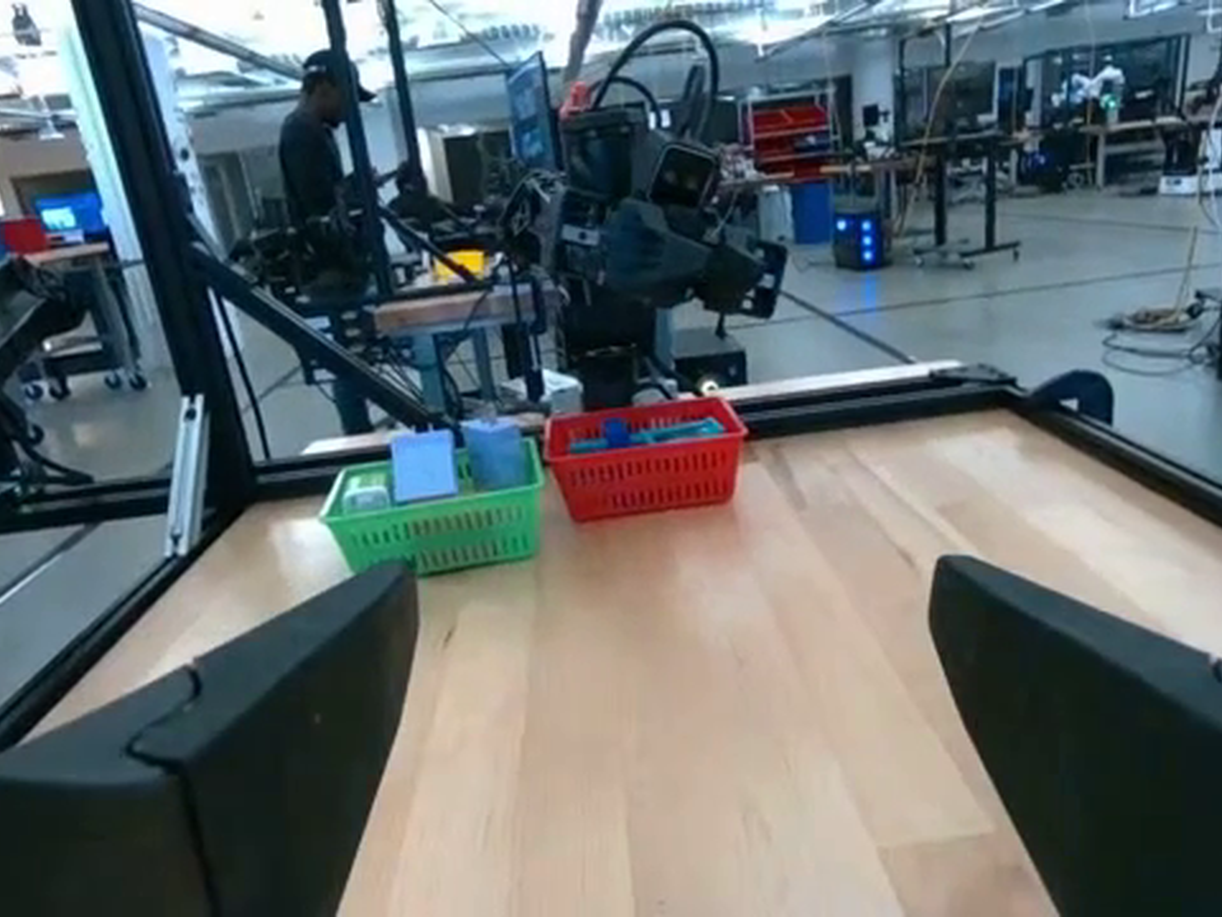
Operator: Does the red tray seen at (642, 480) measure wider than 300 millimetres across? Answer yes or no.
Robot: no
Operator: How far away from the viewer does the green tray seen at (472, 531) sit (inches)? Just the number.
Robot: 22.3
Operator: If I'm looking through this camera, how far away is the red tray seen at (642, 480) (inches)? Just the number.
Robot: 24.6
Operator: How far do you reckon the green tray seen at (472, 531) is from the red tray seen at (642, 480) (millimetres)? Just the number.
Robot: 136
